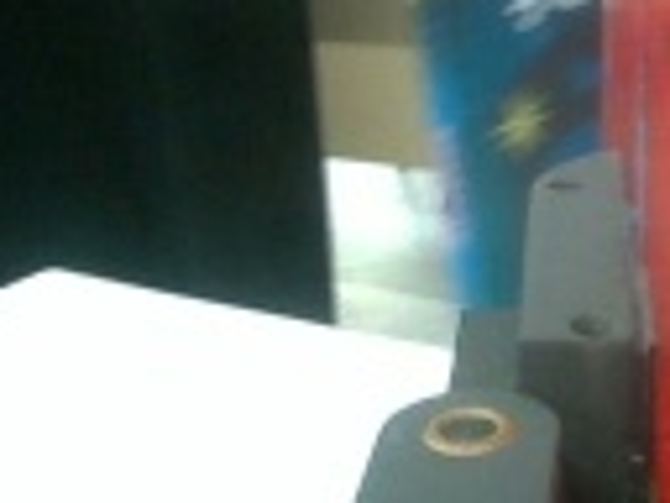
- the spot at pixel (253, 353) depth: 63.7 cm.
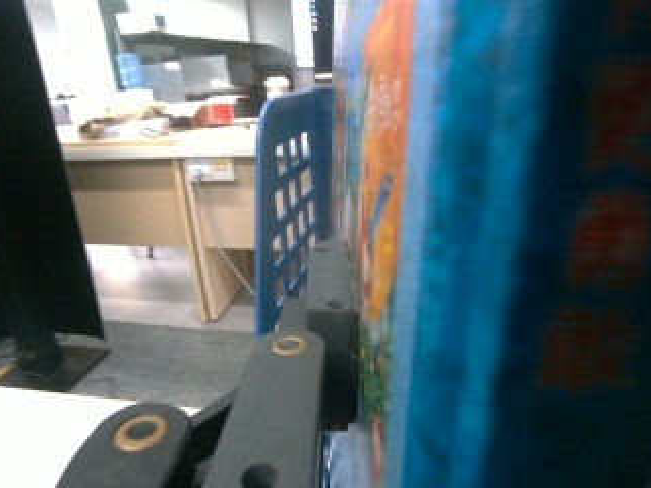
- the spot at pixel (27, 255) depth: 132.4 cm.
